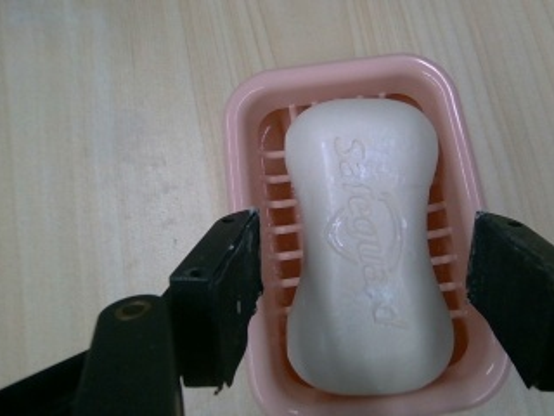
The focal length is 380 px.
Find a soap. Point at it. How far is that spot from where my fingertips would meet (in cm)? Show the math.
Where the fingertips would meet: at (358, 229), depth ≈ 11.2 cm
Soap: at (367, 330), depth ≈ 10.5 cm
Forward = object depth - fingertip depth = 10.5 - 11.2 = -0.7 cm
Right of the fingertips ≈ 0.2 cm
Down from the fingertips ≈ 2.8 cm
Total distance = sqrt(forward^2 + right^2 + down^2) = sqrt((-0.7)^2 + 0.2^2 + 2.8^2) = 2.9 cm
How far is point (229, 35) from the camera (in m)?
0.177
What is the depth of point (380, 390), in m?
0.110
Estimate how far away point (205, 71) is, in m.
0.173
